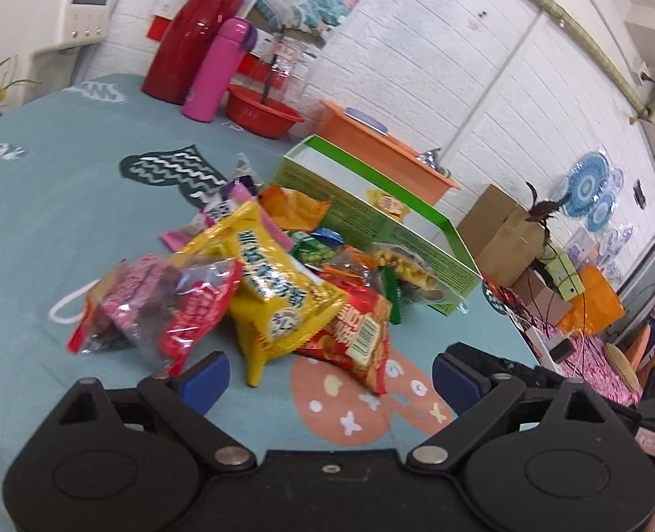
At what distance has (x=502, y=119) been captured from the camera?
802 millimetres

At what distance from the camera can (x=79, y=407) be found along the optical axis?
69 millimetres

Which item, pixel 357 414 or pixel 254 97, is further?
pixel 254 97

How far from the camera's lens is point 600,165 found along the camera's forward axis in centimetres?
94.1

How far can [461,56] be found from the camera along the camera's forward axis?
2.230ft

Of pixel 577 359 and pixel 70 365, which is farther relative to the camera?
pixel 577 359

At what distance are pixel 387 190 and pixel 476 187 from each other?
21.58 inches

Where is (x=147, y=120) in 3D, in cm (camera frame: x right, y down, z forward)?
(-26.2, -21.4, 40.6)

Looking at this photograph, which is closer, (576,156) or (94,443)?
(94,443)

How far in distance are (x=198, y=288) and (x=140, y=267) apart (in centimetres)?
3.6

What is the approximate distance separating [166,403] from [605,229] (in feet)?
5.72

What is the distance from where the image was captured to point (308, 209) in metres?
0.30

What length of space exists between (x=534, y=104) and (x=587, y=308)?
0.83 m

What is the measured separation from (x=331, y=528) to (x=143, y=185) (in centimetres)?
31.9

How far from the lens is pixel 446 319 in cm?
39.1

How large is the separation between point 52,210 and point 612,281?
2229mm

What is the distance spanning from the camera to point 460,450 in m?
0.06

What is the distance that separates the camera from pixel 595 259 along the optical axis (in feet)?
4.16

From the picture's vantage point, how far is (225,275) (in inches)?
6.59

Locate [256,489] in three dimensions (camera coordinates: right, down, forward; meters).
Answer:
(-0.013, 0.040, 0.050)

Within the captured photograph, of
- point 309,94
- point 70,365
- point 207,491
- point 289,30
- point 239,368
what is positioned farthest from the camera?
point 309,94

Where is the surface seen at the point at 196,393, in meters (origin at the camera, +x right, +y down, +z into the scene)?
(-0.043, 0.041, 0.098)

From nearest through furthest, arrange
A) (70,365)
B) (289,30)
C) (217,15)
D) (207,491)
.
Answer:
(207,491) → (70,365) → (217,15) → (289,30)
